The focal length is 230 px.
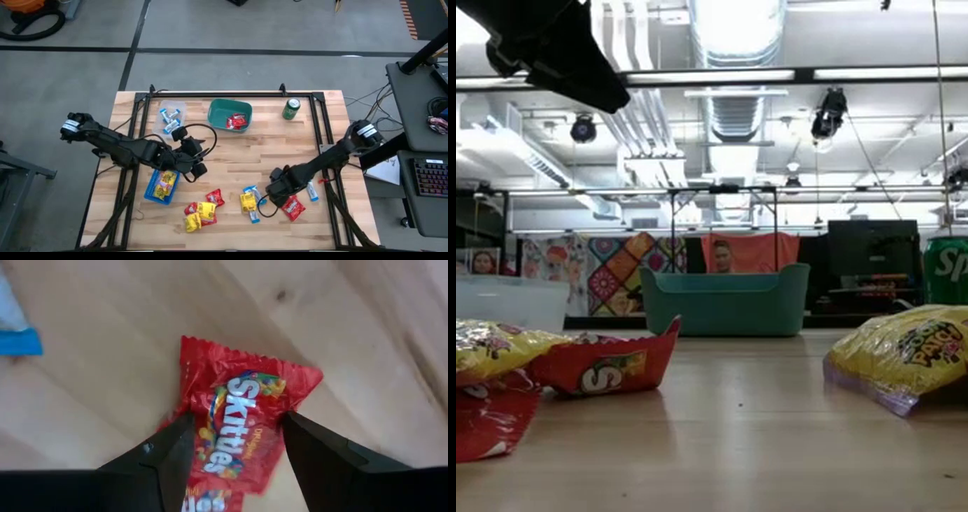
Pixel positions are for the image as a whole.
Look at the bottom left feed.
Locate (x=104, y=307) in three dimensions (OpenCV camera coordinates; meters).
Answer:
(-0.051, -0.033, 0.096)

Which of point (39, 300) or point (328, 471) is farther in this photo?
point (39, 300)

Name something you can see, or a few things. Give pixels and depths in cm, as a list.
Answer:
- red packet (237, 429): 11.0 cm

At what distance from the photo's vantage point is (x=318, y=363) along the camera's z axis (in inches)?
4.30

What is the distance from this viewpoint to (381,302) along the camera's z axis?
0.322 feet

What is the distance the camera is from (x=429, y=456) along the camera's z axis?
5.37 inches

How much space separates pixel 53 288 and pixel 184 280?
0.05m

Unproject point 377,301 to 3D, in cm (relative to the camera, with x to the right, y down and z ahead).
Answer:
(6.7, -3.6, 9.8)

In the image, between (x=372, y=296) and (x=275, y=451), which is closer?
(x=372, y=296)

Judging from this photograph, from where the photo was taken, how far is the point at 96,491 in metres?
0.03

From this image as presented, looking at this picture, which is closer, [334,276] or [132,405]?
[334,276]

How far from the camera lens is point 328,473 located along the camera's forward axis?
0.236ft

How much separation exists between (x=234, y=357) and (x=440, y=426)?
0.12 m

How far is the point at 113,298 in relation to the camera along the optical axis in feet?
0.31

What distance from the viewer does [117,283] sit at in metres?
0.09

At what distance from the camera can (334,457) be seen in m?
0.07

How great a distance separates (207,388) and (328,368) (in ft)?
0.20

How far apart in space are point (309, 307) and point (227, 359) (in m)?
0.04
